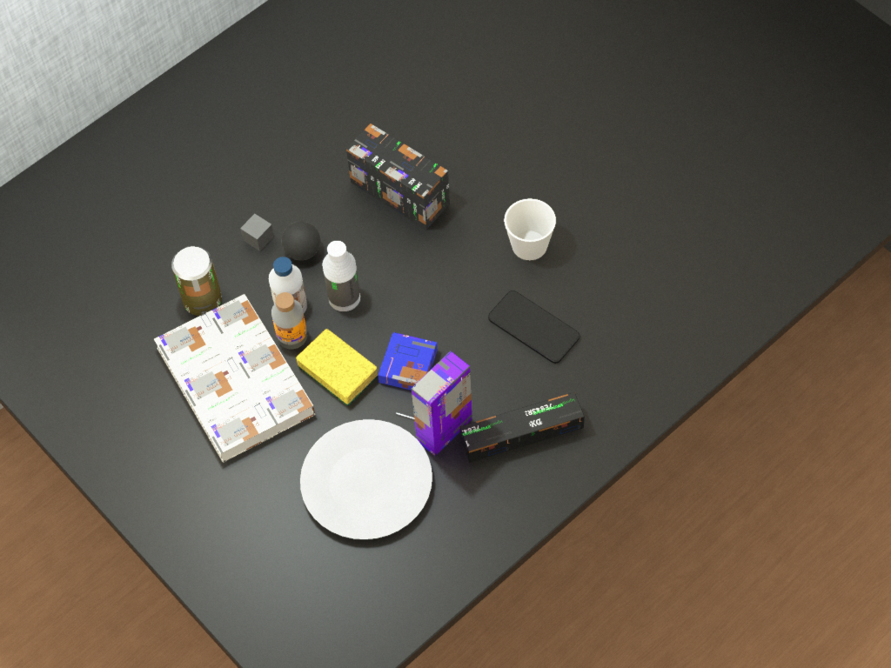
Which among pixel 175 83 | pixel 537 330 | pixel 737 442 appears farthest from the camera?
pixel 737 442

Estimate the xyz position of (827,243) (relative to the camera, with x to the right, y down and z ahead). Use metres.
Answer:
(0.648, -0.154, 3.011)

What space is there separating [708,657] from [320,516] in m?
0.90

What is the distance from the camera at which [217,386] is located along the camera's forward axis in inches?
113.15

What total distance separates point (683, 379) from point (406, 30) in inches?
34.29

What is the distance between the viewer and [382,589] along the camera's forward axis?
272.4 cm

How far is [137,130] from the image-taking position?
317.8 centimetres

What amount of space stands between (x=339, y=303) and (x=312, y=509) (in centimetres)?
37.0

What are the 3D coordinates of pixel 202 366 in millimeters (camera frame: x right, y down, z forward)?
(-396, 53, 2894)

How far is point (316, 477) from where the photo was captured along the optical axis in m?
2.81

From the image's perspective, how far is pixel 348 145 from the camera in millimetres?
3145

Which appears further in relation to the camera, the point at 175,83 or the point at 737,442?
the point at 737,442

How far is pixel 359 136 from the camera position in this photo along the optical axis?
302.9 cm

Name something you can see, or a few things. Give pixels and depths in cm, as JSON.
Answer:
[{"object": "phone", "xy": [533, 326], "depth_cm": 293.8}, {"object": "bottle", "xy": [341, 277], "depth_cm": 288.3}]

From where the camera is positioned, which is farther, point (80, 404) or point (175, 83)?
point (175, 83)

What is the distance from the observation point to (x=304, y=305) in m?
2.96

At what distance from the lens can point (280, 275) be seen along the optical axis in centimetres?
287.3

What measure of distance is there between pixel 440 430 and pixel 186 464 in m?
0.41
